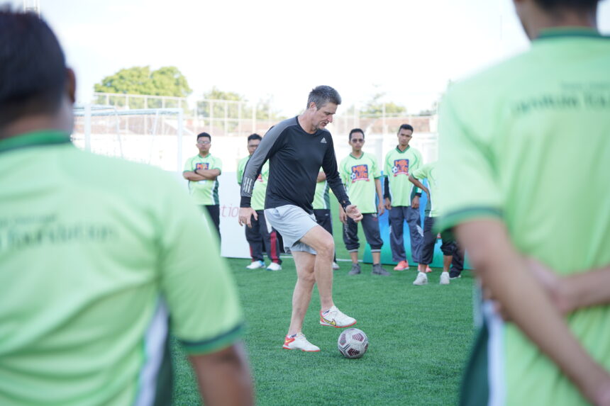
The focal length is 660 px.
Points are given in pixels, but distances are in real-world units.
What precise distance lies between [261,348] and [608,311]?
16.2 feet

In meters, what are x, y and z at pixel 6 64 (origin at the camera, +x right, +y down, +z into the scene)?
(-0.64, -0.30, 1.42)

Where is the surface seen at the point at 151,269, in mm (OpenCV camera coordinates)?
(-334, 145, 1431)

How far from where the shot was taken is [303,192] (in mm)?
6324

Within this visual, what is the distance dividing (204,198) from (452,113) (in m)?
11.1

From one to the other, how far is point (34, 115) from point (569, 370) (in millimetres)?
1282

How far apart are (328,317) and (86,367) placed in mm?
5543

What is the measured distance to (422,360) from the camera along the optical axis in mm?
5734

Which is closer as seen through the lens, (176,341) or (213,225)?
(176,341)

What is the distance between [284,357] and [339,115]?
39545 mm

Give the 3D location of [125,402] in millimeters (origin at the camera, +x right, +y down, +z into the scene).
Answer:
(-394, 441, 1447)

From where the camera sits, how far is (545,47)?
1552 millimetres

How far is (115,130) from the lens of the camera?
19.6m

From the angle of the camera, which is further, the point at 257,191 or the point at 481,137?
the point at 257,191

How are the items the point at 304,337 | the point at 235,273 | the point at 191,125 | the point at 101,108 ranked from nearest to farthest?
the point at 304,337, the point at 235,273, the point at 101,108, the point at 191,125

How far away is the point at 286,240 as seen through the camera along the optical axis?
6.27 m

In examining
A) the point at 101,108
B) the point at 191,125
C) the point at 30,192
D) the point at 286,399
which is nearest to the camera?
the point at 30,192

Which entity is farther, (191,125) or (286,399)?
(191,125)

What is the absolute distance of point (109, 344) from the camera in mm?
1413

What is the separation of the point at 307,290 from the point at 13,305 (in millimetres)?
4891

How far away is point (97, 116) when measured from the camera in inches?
769

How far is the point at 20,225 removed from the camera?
136cm

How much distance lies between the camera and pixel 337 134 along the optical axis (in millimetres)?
44938
